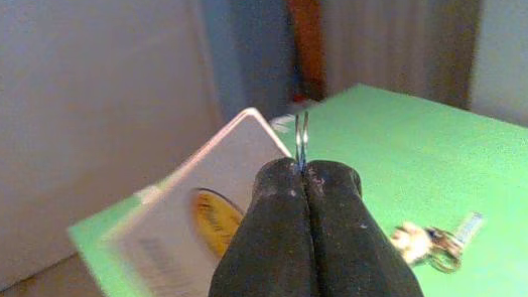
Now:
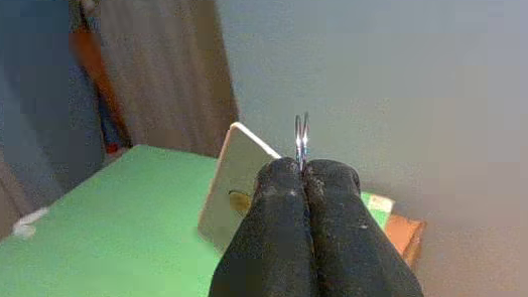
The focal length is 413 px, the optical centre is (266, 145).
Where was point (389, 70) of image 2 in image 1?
out of view
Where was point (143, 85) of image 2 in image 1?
[353, 38]
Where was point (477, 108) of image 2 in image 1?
out of view
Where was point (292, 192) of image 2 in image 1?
on the gripper
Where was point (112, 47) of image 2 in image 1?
[333, 1]
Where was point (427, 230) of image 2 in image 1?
out of view
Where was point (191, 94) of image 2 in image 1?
[401, 50]
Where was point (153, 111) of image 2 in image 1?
[355, 63]
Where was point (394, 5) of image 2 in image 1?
out of view
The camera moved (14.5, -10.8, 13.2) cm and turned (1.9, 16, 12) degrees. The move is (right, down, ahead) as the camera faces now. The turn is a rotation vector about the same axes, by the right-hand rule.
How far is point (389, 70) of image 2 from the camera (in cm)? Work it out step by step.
In image 1: out of view, so can't triangulate
Depth ~ 44.5 cm
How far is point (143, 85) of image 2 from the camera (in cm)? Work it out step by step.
In image 1: (353, 38)
Lens distortion: small
With the camera's turn undone = (353, 38) rotated by (-1.9, -16, -12) degrees = (215, 50)
Parallax in x = 215 - 143 = 72 px
Pixels from centre = 215 - 266 = -51 px
Depth = (focal length * move right - pixels from centre * move ahead) / parallax = (413 * 14.5 - (-51) * 13.2) / 72 = (5988.5 - (-673.2)) / 72 = 6661.7 / 72 = 92.5 cm
